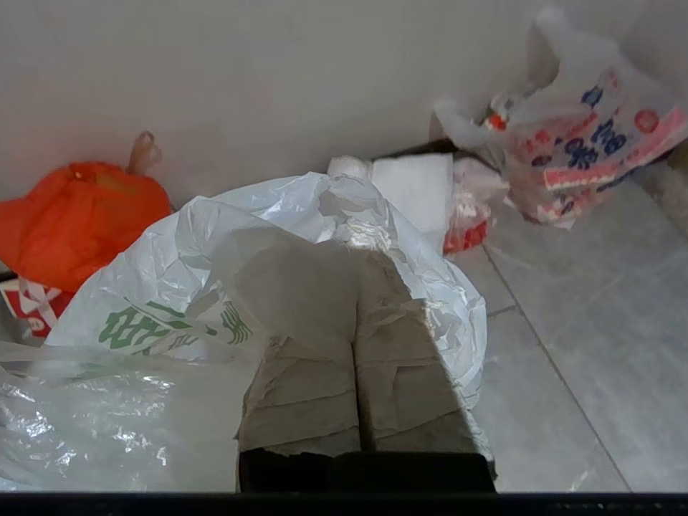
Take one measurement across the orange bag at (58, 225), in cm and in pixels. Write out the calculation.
Physical size ≈ 20.3 cm
Endpoints: (9, 267), (124, 171)
Apparent size = √((124 − 9)² + (267 − 171)²) = 150 px
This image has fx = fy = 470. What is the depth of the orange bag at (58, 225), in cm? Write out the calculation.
Depth = focal length × physical size / apparent size = 470 × 20.3 / 150 = 63.6 cm
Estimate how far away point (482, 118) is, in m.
0.962
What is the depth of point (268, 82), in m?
0.720
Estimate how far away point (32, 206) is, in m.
0.630
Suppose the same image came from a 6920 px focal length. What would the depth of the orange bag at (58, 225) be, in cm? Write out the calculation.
Depth = focal length × physical size / apparent size = 6920 × 20.3 / 150 = 936.5 cm
